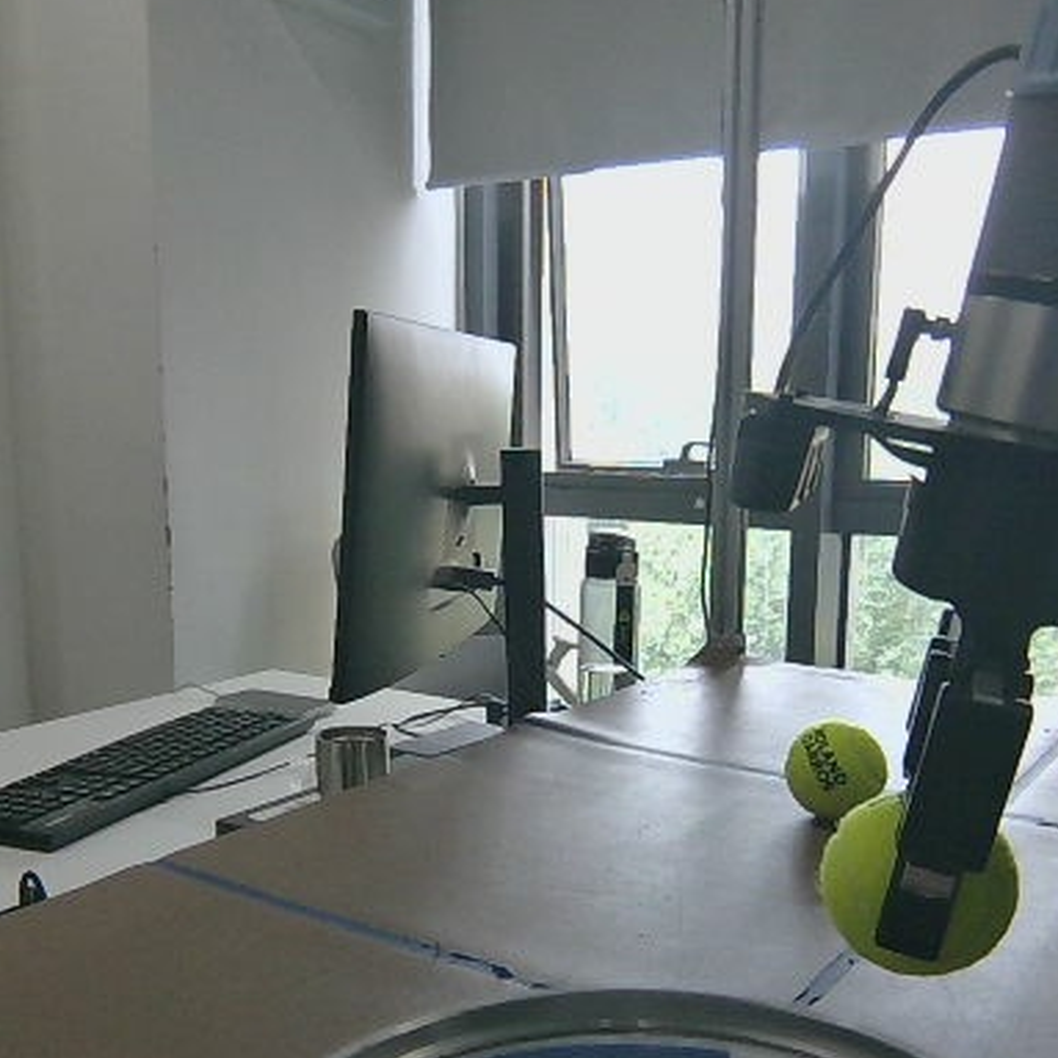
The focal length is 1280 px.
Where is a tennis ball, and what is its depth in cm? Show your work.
Pixel: (838, 772)
Endpoints: (794, 791), (876, 741)
Apparent span = sqrt((876 - 794)**2 + (791 - 741)**2) = 96 px
True span ~ 6.5 cm
Depth = focal length * true span / apparent span = 1280 * 6.5 / 96 = 86.7 cm
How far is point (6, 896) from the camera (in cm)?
100.6
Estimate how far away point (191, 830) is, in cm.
116.0
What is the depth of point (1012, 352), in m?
0.364
